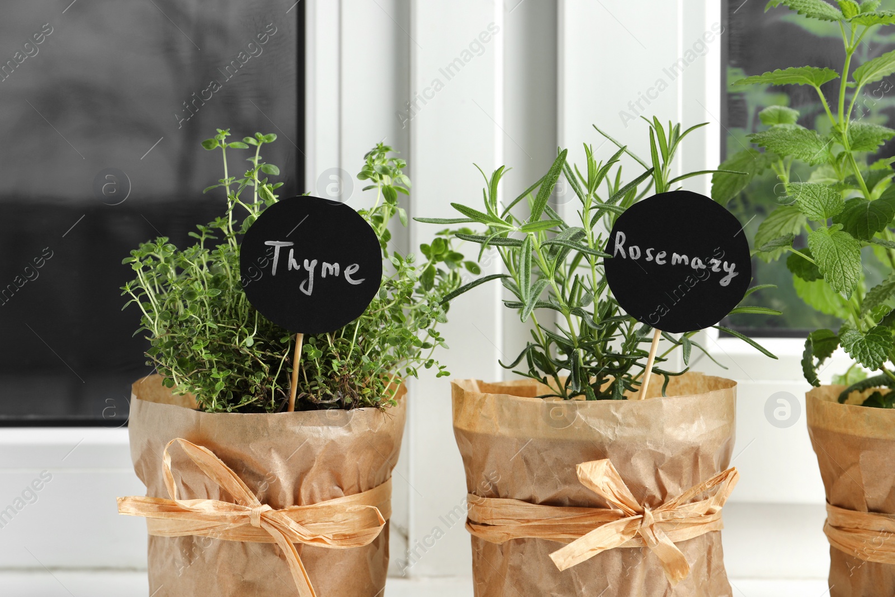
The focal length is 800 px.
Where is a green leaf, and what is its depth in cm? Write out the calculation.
Position in the image: (793, 76)
Edges: (734, 82), (838, 73)
Apparent size = √((838 - 734)² + (82 - 73)²) = 104 px
Real size ≈ 5.5 cm
Depth = focal length · real size / apparent size = 800 · 5.5 / 104 = 42.3 cm
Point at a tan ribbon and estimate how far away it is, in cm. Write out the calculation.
Position in the image: (608, 522)
Edges: (466, 525), (719, 516)
Apparent size = √((719 - 466)² + (525 - 516)²) = 253 px
Real size ≈ 11.0 cm
Depth = focal length · real size / apparent size = 800 · 11.0 / 253 = 34.8 cm
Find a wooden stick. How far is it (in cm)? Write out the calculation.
Position in the image: (295, 371)
Edges: (290, 412), (300, 334)
Apparent size = √((300 - 290)² + (412 - 334)²) = 79 px
Real size ≈ 3.5 cm
Depth = focal length · real size / apparent size = 800 · 3.5 / 79 = 35.4 cm
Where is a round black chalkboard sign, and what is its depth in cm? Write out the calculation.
Position in the image: (678, 261)
Edges: (606, 246), (751, 277)
Apparent size = √((751 - 606)² + (277 - 246)²) = 148 px
Real size ≈ 6.6 cm
Depth = focal length · real size / apparent size = 800 · 6.6 / 148 = 35.7 cm
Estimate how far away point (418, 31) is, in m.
0.494
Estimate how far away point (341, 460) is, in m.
0.365
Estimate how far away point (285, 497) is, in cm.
35.8
